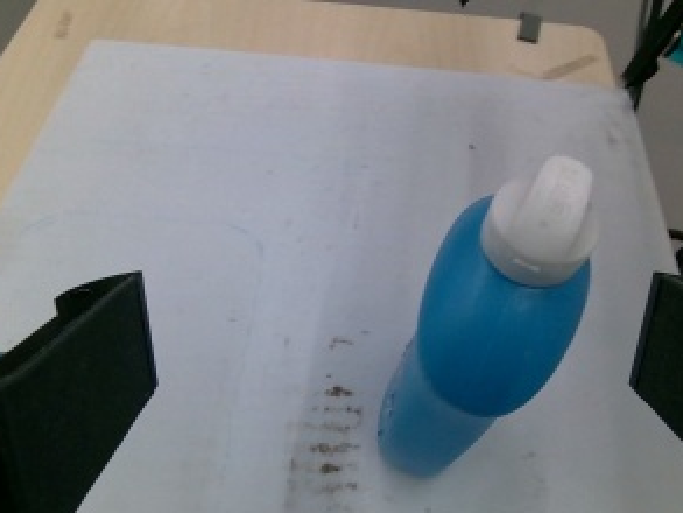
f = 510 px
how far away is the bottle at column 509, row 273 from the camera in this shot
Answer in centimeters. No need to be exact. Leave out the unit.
15
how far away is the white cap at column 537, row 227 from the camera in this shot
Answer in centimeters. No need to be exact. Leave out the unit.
14
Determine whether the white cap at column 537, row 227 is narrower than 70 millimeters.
yep
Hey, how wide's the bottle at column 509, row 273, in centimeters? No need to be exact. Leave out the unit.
5
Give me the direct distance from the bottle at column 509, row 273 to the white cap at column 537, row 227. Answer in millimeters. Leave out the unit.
16
